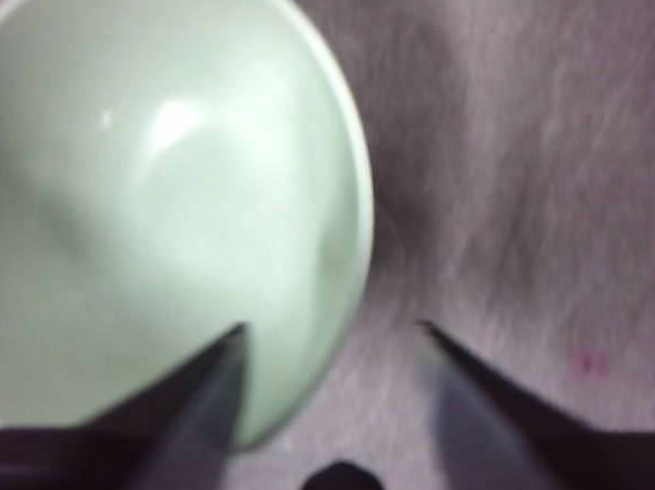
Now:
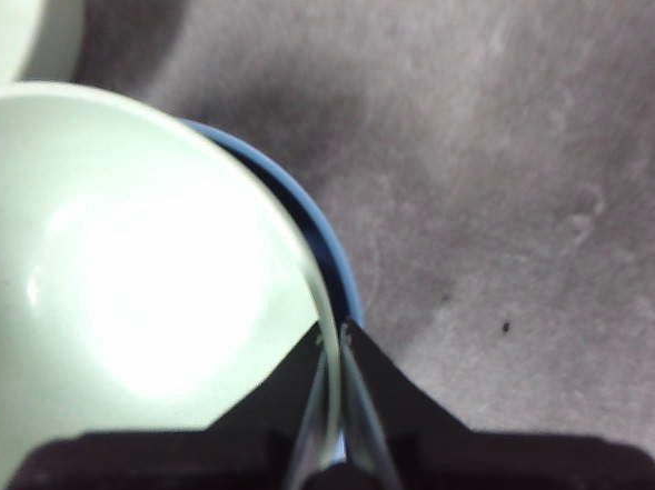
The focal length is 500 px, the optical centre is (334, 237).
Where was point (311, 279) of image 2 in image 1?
moved
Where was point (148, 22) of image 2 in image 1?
out of view
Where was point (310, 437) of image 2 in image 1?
on the gripper
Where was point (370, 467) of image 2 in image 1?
on the gripper
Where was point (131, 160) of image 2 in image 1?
out of view
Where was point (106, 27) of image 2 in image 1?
out of view
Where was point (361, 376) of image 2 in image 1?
on the gripper
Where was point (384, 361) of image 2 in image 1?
on the gripper
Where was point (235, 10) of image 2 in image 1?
out of view
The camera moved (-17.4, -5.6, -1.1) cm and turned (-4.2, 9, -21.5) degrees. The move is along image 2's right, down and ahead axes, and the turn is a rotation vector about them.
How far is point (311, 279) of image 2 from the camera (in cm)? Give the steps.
In image 1: it moved, so can't triangulate
Depth by eye ≈ 10.7 cm
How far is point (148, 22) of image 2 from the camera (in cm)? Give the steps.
In image 1: out of view, so can't triangulate
Depth by eye ≈ 20.9 cm
